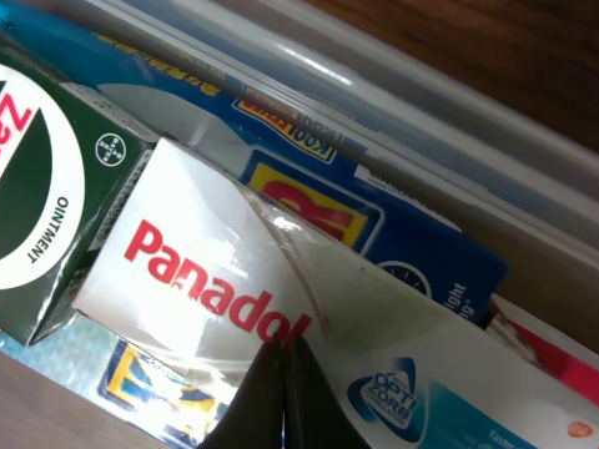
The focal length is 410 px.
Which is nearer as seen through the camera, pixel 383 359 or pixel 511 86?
pixel 383 359

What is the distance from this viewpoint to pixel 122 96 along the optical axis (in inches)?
4.30

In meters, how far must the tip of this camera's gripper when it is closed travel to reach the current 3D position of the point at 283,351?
0.009

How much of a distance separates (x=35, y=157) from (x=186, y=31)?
0.231 feet

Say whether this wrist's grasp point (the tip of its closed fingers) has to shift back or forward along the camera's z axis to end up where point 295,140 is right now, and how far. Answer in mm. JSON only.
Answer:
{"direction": "forward", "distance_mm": 18}

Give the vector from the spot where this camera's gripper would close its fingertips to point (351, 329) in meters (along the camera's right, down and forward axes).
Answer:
(0.016, -0.010, -0.001)

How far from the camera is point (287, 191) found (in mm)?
110

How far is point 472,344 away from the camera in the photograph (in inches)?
3.74

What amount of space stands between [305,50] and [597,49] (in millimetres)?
91

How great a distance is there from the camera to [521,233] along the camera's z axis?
136mm

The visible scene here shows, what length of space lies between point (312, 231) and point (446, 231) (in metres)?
0.04

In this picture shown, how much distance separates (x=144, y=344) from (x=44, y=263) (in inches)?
1.22

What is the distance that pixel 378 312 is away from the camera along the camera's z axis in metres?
0.09

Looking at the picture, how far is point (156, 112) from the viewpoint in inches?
4.31

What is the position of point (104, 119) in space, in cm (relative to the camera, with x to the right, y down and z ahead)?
(-4.5, -2.4, 9.1)

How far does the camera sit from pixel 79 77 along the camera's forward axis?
110mm

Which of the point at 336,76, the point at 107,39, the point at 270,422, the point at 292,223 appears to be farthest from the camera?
the point at 336,76

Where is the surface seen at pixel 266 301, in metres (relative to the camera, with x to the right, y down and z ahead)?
(-0.008, 0.018, 0.092)

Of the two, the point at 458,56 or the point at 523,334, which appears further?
the point at 458,56

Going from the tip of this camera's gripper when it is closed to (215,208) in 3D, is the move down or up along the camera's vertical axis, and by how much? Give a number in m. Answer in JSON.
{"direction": "up", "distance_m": 0.038}

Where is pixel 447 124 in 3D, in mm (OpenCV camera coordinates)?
(49, -33, 135)

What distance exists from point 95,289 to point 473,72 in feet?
0.42

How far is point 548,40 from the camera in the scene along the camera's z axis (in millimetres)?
129

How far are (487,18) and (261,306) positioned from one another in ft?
0.38

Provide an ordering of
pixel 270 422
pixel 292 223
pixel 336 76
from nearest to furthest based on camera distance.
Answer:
pixel 270 422
pixel 292 223
pixel 336 76

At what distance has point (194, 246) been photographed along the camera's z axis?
0.303 ft

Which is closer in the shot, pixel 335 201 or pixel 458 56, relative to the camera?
pixel 335 201
